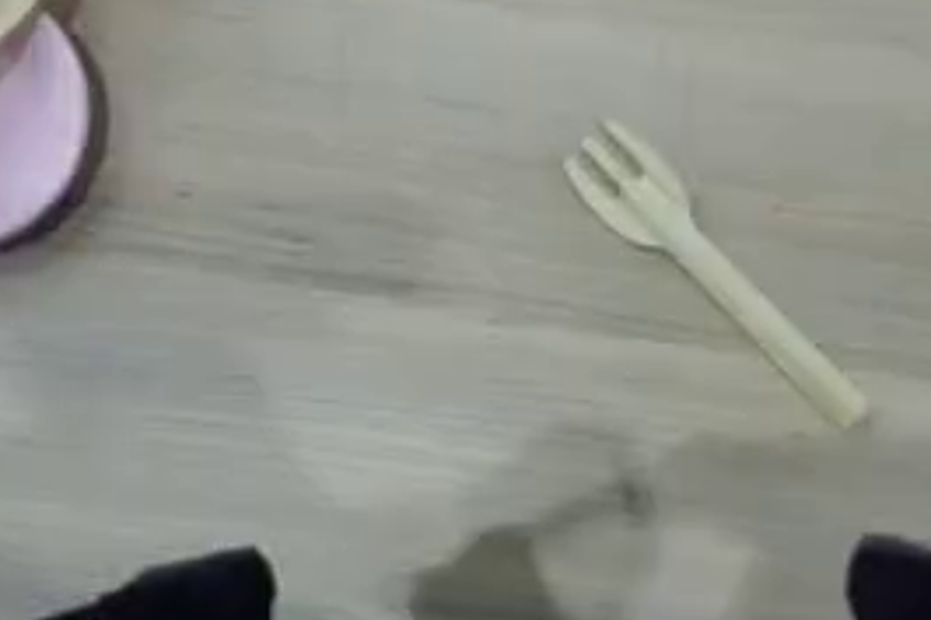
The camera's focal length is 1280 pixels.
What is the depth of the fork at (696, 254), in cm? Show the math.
Physical span: about 11.4 cm
Opposite edges: (581, 139), (864, 421)
Apparent span = sqrt((864 - 581)^2 + (421 - 139)^2) = 400 px
Depth = focal length * physical span / apparent span = 1280 * 11.4 / 400 = 36.5 cm
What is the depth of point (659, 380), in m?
0.370
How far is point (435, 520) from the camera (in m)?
0.373
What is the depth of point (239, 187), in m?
0.376
